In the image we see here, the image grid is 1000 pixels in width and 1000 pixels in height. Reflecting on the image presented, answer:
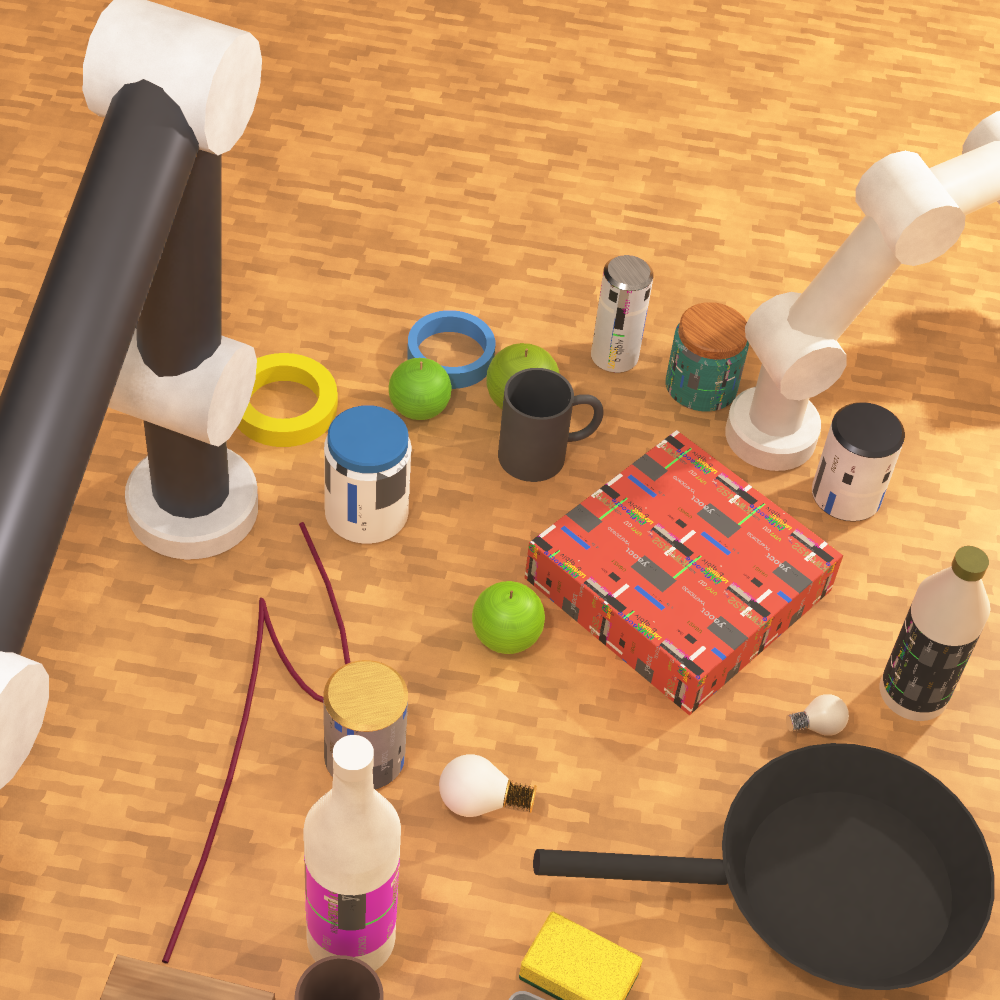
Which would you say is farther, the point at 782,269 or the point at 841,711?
the point at 782,269

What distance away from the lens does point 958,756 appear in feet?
5.710

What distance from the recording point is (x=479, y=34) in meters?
2.389

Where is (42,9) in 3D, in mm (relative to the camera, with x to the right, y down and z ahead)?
(-586, -628, 2361)

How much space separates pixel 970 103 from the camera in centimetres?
236.8

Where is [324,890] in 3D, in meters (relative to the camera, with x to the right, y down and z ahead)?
(-0.138, 0.307, 1.449)

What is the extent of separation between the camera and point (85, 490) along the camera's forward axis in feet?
6.139

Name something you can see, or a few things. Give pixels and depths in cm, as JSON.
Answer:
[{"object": "can", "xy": [857, 461], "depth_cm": 183.8}, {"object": "bulb", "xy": [821, 716], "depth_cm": 172.0}]

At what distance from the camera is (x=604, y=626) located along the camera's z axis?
1.774m

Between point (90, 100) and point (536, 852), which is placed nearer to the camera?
point (90, 100)

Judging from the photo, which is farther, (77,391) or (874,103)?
(874,103)

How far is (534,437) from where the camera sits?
1.864m

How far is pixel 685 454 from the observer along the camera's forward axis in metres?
1.877

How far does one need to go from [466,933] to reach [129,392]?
57.1 cm

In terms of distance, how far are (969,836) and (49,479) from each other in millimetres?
867

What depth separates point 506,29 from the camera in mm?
2400

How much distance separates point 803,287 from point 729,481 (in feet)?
1.228

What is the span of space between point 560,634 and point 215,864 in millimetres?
404
